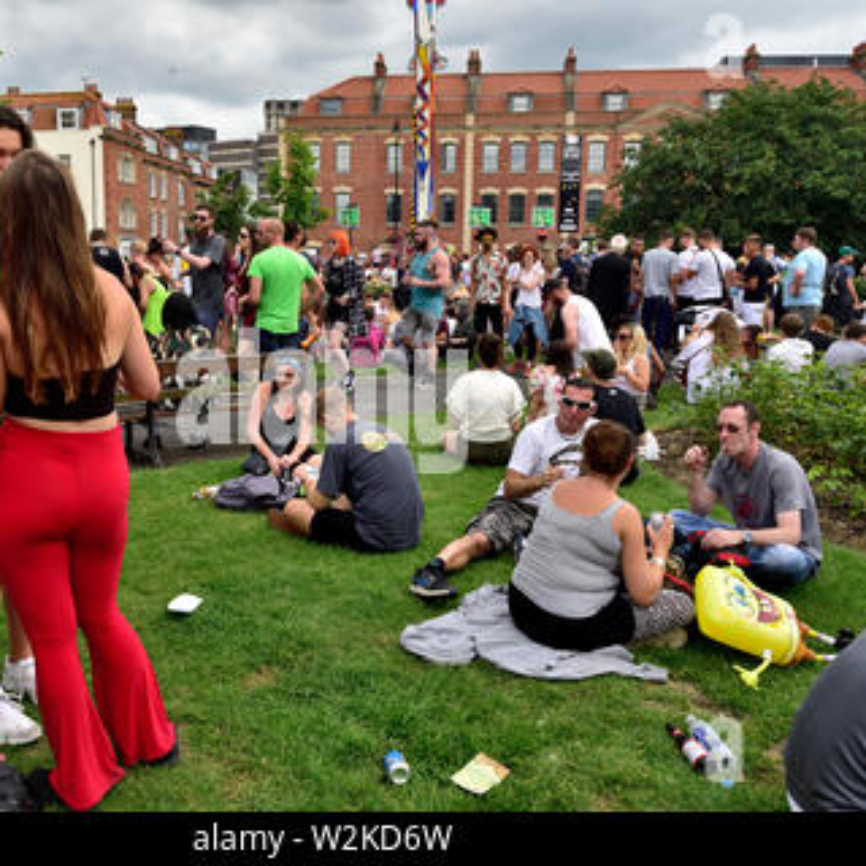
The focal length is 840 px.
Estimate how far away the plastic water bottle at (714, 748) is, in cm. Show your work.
Edges: (719, 715), (719, 784)
Real span ≈ 26.4 cm
Apparent span = 784 − 715 = 69 px
Distance from the camera = focal length × real span ÷ apparent span = 840 × 26.4 ÷ 69 = 321.4 cm
